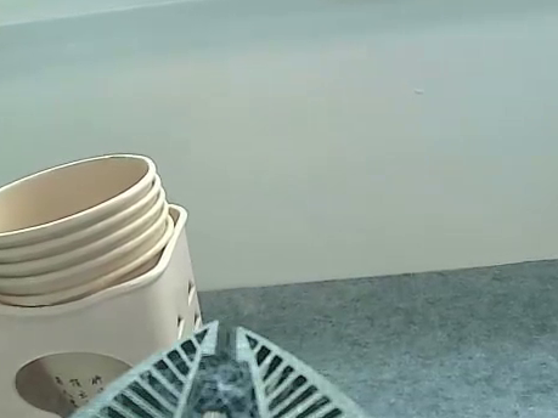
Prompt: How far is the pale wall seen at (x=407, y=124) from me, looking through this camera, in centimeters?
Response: 43.4 cm

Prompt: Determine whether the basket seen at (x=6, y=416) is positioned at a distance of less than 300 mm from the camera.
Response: yes

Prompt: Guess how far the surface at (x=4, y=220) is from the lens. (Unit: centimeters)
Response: 22.1 cm

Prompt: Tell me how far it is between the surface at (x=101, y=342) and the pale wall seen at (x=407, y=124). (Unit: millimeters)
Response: 314 mm

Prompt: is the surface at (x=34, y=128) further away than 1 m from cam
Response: no

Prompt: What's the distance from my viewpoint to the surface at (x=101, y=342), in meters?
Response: 0.190 m

